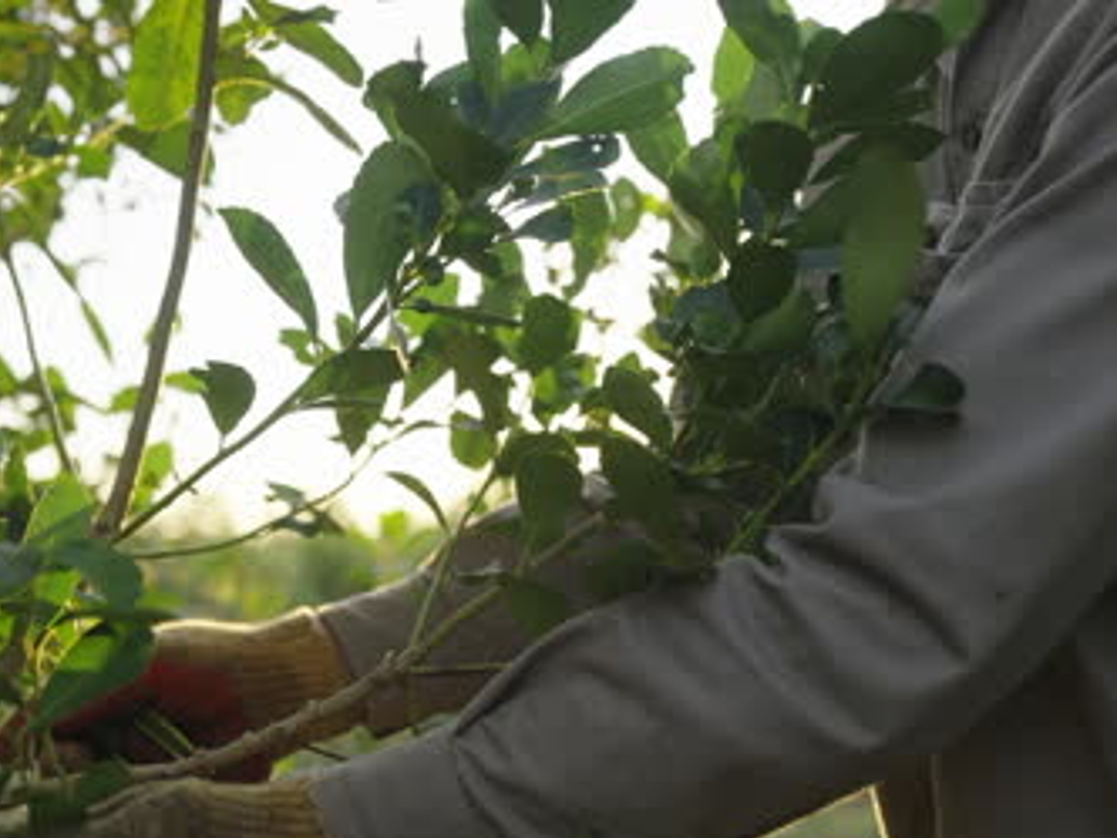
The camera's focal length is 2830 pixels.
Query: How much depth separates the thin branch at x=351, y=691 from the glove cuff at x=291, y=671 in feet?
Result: about 1.0 ft
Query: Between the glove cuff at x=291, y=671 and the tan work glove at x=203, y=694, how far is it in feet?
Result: about 0.2 ft
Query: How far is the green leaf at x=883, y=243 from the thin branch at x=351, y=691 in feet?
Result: about 1.0 ft
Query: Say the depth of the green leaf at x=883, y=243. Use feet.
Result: about 4.0 ft
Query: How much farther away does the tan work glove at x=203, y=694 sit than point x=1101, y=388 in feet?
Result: about 1.0 ft
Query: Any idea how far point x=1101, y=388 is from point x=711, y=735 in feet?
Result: about 0.8 ft
